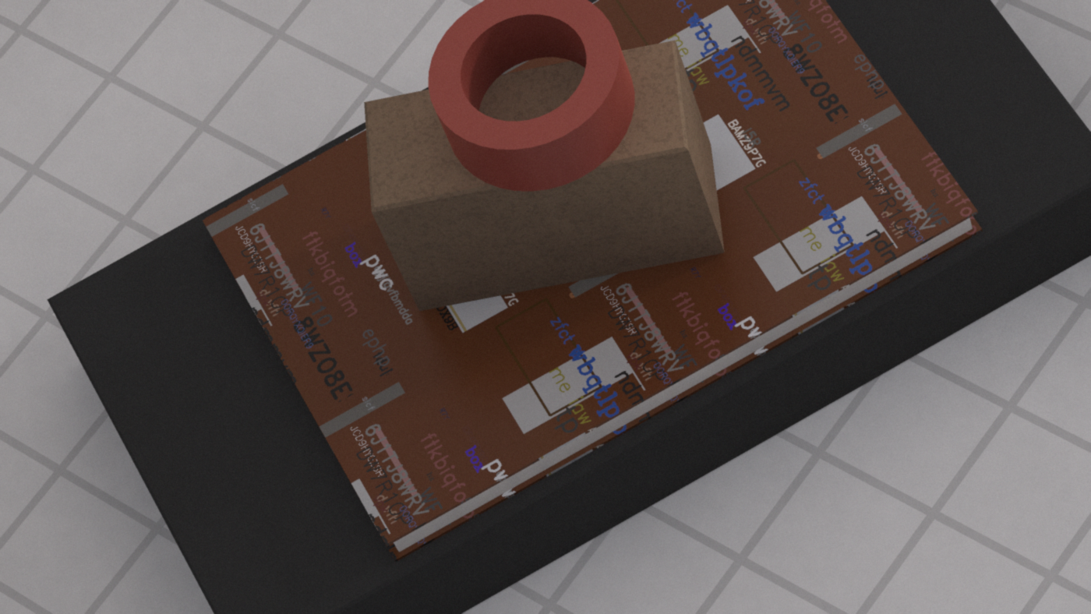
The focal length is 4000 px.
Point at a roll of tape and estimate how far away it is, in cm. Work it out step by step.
Position in the image: (551, 135)
Endpoints: (430, 95), (633, 95)
Apparent size = 633 - 430 = 203 px
Actual size ≈ 5.0 cm
Depth = focal length * actual size / apparent size = 4000 * 5.0 / 203 = 98.5 cm
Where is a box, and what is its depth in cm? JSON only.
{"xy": [552, 228], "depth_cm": 101.5}
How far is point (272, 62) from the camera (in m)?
1.149
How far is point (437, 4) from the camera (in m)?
1.147
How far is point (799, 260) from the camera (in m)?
1.025
